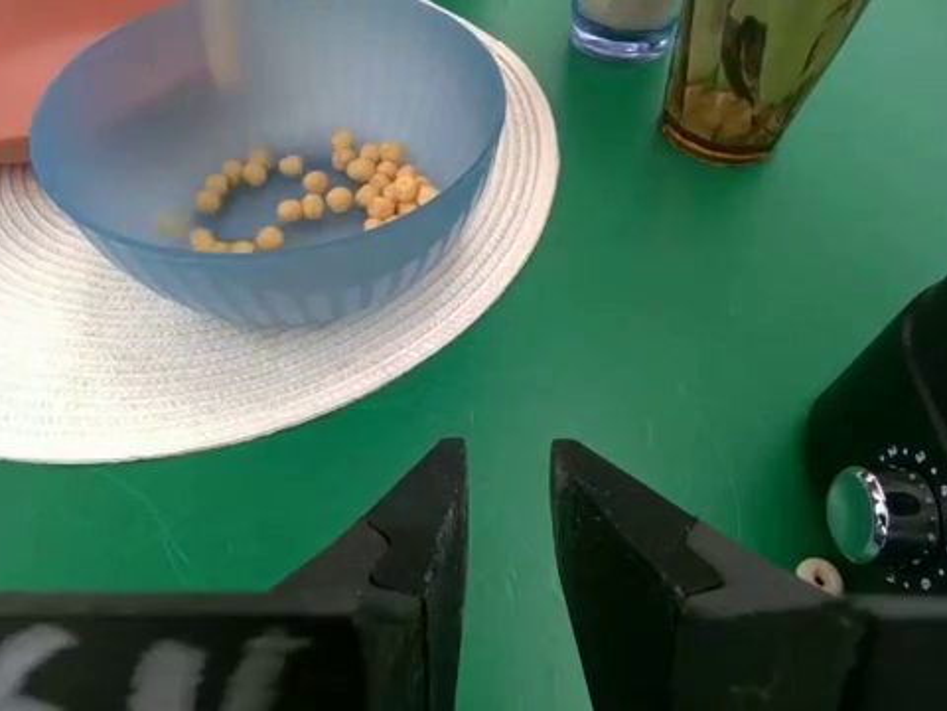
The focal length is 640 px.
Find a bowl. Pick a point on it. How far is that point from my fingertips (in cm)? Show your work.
Where the fingertips would meet: at (507, 467), depth ~ 10.9 cm
Bowl: at (373, 68), depth ~ 29.7 cm
Ahead = object depth - fingertip depth = 29.7 - 10.9 = 18.8 cm
Right of the fingertips ~ -4.4 cm
Down from the fingertips ~ -15.4 cm
Straight-line distance = sqrt(ahead**2 + right**2 + down**2) = sqrt(18.8**2 + (-4.4)**2 + (-15.4)**2) = 24.7 cm
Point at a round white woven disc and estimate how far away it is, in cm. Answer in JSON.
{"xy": [0, 346], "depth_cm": 25.4}
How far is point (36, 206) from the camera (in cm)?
30.1
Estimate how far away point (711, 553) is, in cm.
6.6
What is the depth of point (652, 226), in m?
0.298
